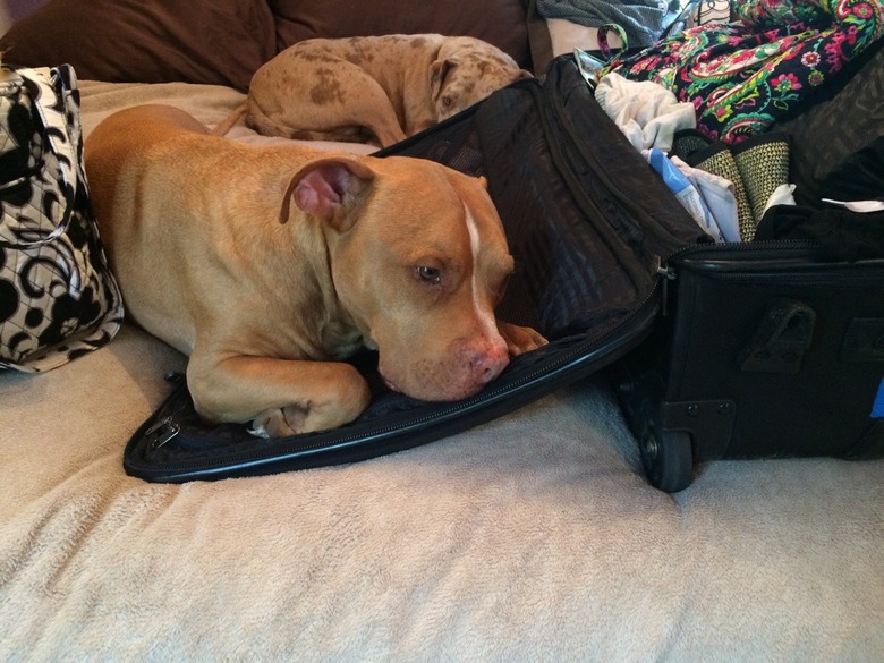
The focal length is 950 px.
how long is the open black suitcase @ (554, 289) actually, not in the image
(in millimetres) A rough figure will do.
Approximately 816 mm.
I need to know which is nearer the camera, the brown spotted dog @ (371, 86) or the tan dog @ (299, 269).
That would be the tan dog.
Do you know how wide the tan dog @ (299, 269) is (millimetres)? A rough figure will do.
About 320 mm.
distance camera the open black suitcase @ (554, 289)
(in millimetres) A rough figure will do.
About 1053 mm.
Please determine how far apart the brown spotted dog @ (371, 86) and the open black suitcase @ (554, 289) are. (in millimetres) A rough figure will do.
About 1006 mm, straight-line.
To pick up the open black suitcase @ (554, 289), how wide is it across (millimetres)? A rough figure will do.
I'd put it at 457 mm.
